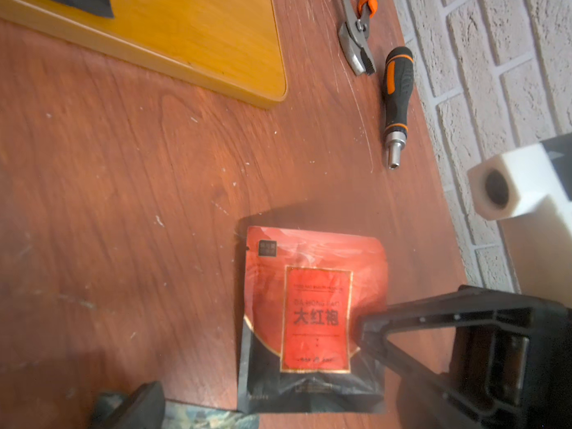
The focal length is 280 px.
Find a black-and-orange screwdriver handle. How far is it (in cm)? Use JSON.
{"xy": [399, 68], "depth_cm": 32.0}
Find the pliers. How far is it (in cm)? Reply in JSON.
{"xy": [355, 28], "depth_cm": 29.4}
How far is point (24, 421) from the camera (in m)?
0.084
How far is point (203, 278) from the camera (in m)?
0.133
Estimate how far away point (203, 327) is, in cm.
12.9
